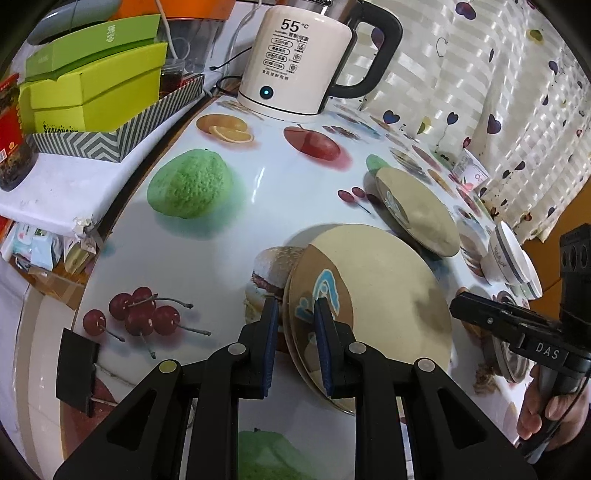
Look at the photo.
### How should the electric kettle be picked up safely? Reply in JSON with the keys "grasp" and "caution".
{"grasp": "Hold it by the black handle and keep it upright", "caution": "It may contain hot water, so move it slowly and avoid touching the body"}

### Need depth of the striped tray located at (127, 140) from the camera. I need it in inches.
6.4

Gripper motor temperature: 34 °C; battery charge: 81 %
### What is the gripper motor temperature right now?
The gripper motor temperature is 34 °C.

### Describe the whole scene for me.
A white table printed with colourful fruit pictures holds round plates, some bowls and an electric kettle with a black handle. On the left, green boxes sit in a zigzag-striped tray beside a jar, and a pale curtain with heart shapes hangs at the back right. Black gripper fingers reach in from the bottom, and a hand holds a black device on the right.

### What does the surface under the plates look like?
It is a shiny white tabletop or cover printed with pictures of fruit, such as cherries.

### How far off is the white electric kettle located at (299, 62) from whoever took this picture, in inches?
9.0

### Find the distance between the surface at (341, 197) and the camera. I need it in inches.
9.2

